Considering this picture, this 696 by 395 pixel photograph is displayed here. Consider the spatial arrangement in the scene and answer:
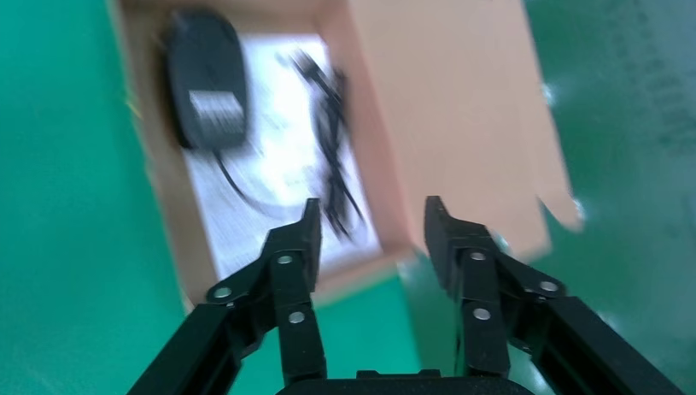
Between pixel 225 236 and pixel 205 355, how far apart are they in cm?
21.6

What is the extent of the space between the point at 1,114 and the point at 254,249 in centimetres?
18.1

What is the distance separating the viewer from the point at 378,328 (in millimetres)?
362

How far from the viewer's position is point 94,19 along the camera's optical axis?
269 millimetres

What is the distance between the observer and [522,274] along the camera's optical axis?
10.9 centimetres

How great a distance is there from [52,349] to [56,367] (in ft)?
0.037

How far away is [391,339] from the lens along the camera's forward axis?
1.207ft

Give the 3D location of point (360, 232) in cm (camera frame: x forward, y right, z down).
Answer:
(34.9, 1.2, 3.3)

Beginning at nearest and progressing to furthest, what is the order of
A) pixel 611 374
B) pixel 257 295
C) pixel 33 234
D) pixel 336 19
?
pixel 611 374 < pixel 257 295 < pixel 33 234 < pixel 336 19

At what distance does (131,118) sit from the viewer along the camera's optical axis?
0.890ft

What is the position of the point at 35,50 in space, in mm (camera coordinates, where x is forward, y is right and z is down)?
(248, -206, -97)

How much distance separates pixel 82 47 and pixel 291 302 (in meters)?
0.272

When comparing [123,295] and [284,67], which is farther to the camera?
[284,67]

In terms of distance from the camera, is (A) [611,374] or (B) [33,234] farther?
(B) [33,234]

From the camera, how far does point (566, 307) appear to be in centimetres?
9.4

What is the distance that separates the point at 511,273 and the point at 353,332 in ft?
0.860

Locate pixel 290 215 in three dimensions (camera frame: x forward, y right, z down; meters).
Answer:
(0.319, -0.049, 0.015)

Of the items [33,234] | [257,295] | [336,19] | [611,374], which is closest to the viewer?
[611,374]

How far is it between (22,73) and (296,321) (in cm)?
27.2

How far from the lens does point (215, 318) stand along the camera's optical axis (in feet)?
0.300

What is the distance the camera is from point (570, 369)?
3.49 inches

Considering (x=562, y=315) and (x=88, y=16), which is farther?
(x=88, y=16)

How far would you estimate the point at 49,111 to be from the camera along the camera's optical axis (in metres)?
0.246
